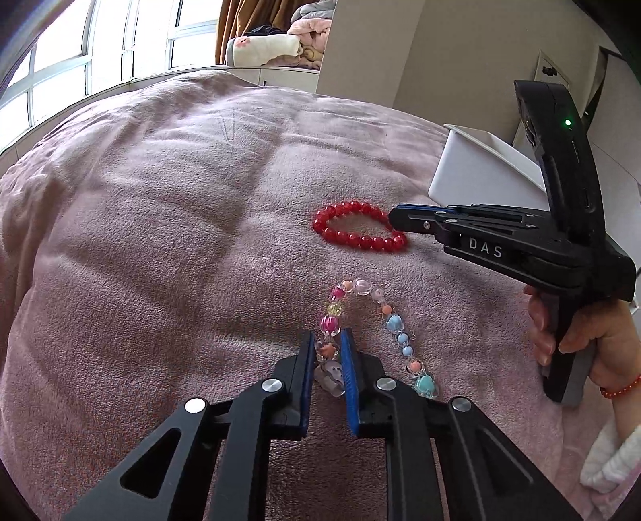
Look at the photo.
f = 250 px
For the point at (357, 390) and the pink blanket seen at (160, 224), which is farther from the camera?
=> The pink blanket seen at (160, 224)
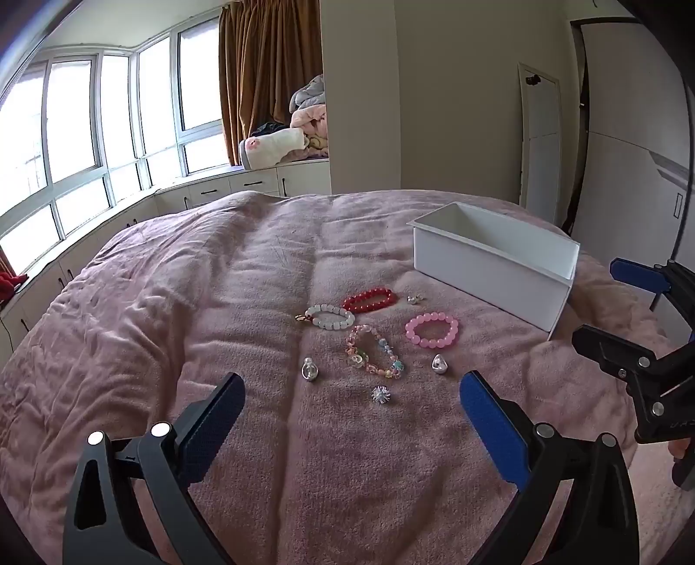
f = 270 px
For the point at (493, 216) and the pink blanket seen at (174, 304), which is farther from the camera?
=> The point at (493, 216)
